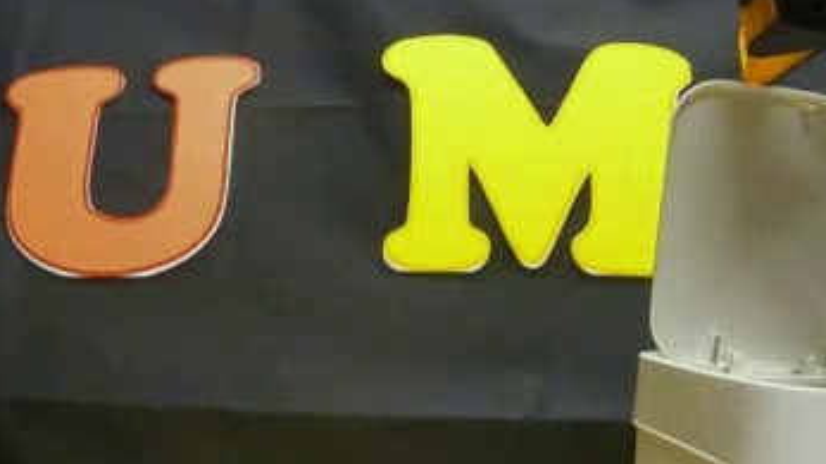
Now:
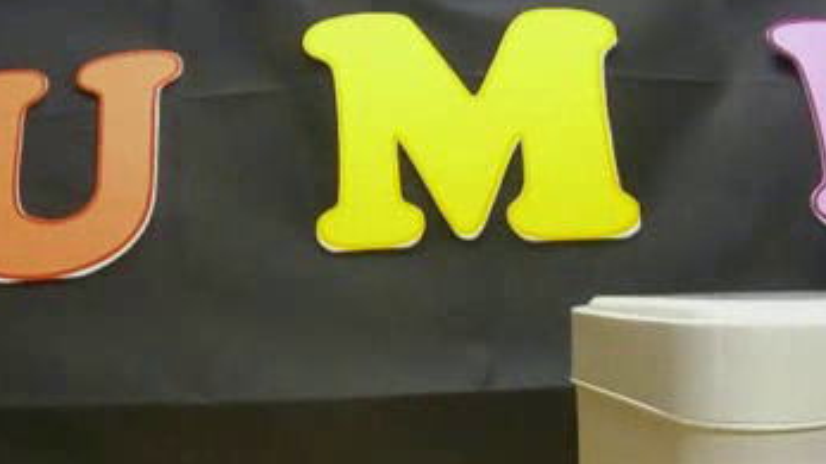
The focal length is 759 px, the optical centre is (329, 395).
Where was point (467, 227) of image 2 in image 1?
[532, 256]
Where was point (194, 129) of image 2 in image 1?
[267, 138]
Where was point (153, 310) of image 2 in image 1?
[215, 315]
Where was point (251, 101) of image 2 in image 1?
[326, 114]
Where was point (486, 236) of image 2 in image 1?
[550, 267]
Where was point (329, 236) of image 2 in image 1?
[395, 255]
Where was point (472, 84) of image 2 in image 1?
[546, 114]
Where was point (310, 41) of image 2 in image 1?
[389, 59]
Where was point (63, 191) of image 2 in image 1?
[133, 190]
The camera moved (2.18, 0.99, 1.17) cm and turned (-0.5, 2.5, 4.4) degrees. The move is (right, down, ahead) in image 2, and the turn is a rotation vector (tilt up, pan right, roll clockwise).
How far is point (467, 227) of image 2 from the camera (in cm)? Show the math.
In image 1: (532, 256)
Lens distortion: too large to triangulate
Depth by eye ≈ 73.0 cm
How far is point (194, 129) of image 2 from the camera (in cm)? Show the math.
In image 1: (267, 138)
Lens distortion: too large to triangulate
Depth by eye ≈ 73.2 cm
